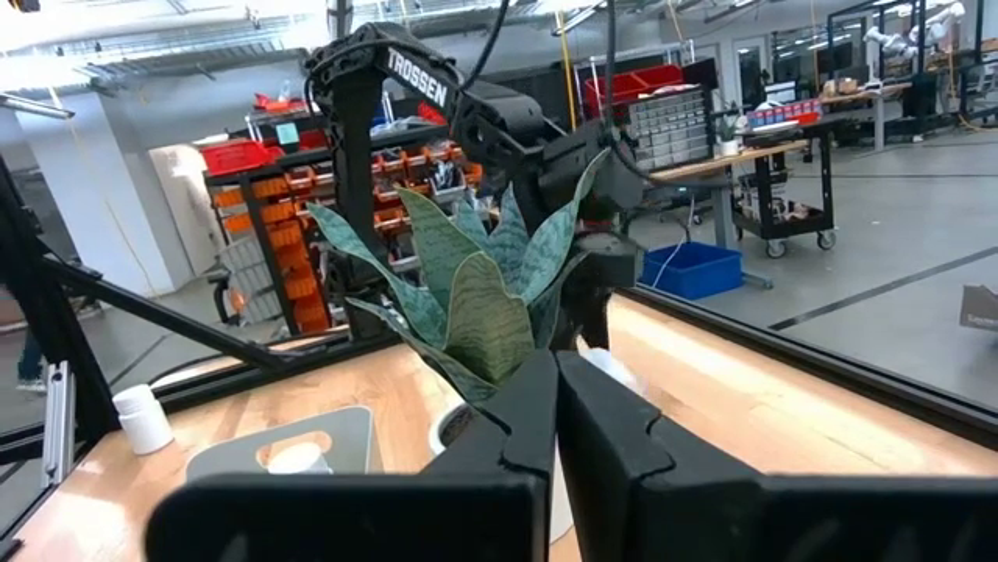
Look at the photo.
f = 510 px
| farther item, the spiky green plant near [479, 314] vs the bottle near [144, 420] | the bottle |
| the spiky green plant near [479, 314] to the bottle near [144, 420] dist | 51.6 cm |
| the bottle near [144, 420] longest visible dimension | 7.6 cm |
